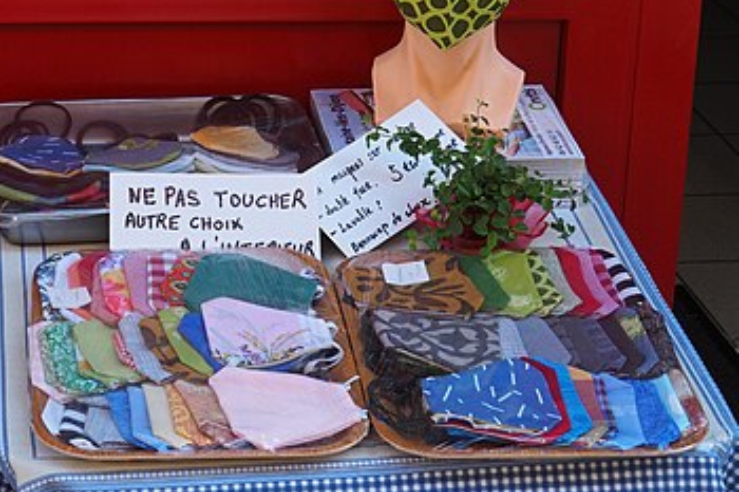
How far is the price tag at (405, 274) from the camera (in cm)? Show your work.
Edges: (382, 275), (428, 271)
True size: about 6.7 cm
Apparent size = sqrt((428 - 382)^2 + (275 - 271)^2) = 46 px
Focal length: about 1910 px
Distance = focal length * true size / apparent size = 1910 * 6.7 / 46 = 278.2 cm
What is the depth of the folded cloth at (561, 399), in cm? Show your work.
Edges: (545, 362), (566, 443)
True size: about 10.4 cm
Apparent size = sqrt((566 - 545)^2 + (443 - 362)^2) = 84 px
Distance = focal length * true size / apparent size = 1910 * 10.4 / 84 = 236.5 cm
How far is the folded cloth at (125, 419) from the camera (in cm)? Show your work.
Edges: (116, 390), (136, 448)
True size: about 7.7 cm
Apparent size = sqrt((136 - 116)^2 + (448 - 390)^2) = 61 px
Distance = focal length * true size / apparent size = 1910 * 7.7 / 61 = 241.1 cm
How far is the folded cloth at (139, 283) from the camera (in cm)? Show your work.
Edges: (137, 250), (142, 315)
True size: about 9.1 cm
Apparent size = sqrt((142 - 137)^2 + (315 - 250)^2) = 65 px
Distance = focal length * true size / apparent size = 1910 * 9.1 / 65 = 267.4 cm
